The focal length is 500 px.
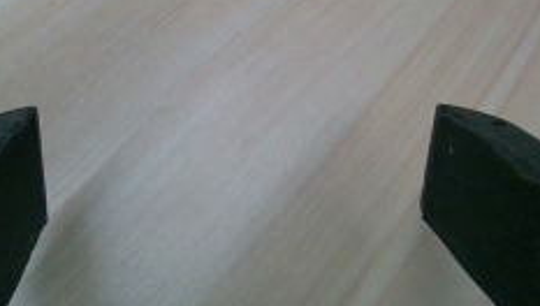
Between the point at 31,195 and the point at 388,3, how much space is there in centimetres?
11.8

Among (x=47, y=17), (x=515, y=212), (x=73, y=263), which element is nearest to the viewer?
(x=515, y=212)

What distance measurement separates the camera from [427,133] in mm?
138

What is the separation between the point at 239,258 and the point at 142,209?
0.03m

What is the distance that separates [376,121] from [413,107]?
0.037 ft

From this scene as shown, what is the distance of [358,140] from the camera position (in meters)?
0.14

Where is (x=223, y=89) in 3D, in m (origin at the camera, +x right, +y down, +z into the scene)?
(-0.013, -0.017, 0.135)

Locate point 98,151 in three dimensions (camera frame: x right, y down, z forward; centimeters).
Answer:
(-4.3, 0.0, 12.3)

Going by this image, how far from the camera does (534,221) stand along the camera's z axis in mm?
76

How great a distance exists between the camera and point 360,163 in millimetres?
132

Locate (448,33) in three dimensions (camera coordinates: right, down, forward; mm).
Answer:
(51, -35, 153)

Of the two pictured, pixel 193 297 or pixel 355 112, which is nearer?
pixel 193 297

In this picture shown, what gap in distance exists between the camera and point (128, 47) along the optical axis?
0.447ft

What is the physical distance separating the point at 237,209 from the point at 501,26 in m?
0.10

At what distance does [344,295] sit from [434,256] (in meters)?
0.02

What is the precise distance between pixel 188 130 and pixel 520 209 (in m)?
0.08

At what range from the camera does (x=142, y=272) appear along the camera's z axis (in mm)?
113

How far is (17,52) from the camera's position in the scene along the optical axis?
13.0 centimetres

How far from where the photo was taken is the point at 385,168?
0.434 feet

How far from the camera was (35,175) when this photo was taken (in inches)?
3.32

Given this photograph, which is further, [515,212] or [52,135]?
[52,135]

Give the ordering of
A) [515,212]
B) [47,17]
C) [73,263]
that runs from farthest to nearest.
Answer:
[47,17] > [73,263] > [515,212]

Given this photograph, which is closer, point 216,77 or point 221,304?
point 221,304
